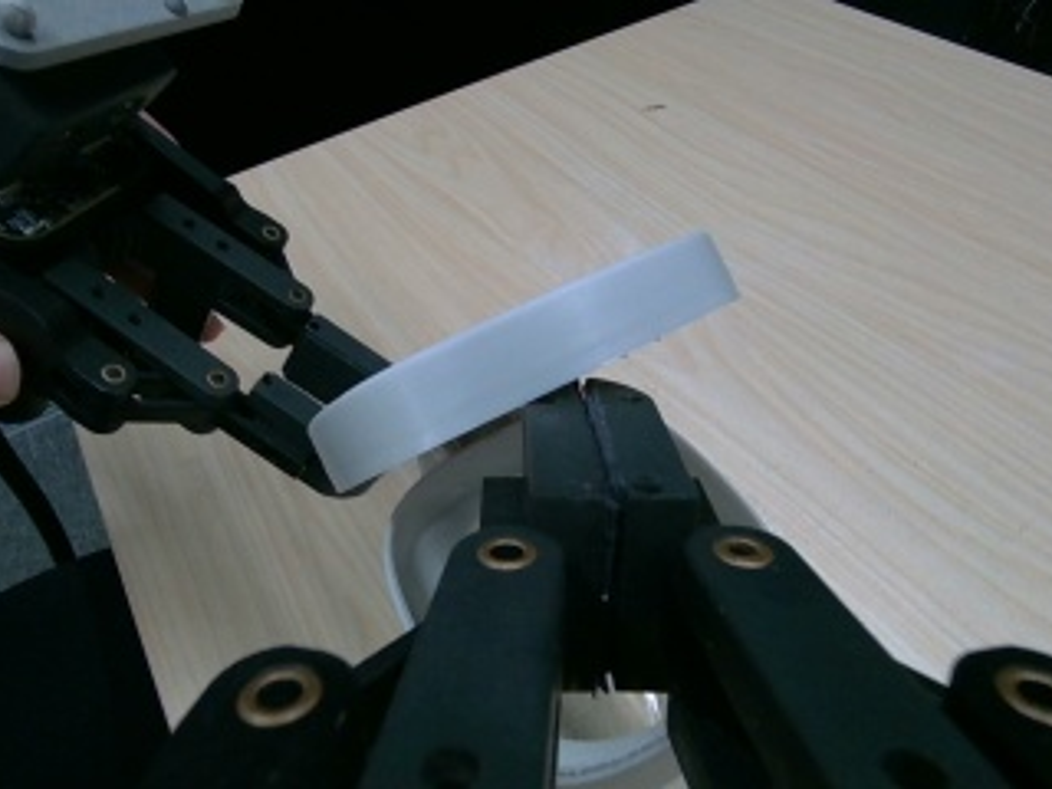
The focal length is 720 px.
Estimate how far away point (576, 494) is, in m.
0.08
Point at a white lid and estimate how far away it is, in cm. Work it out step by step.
Location: (524, 359)
Endpoints: (500, 315), (539, 395)
Size in the image = √((539 - 500)² + (395 - 315)²) = 89 px
True size ≈ 1.3 cm
Distance from the camera = focal length × true size / size in the image = 720 × 1.3 / 89 = 10.5 cm
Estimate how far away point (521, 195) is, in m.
0.41
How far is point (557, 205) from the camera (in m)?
0.40
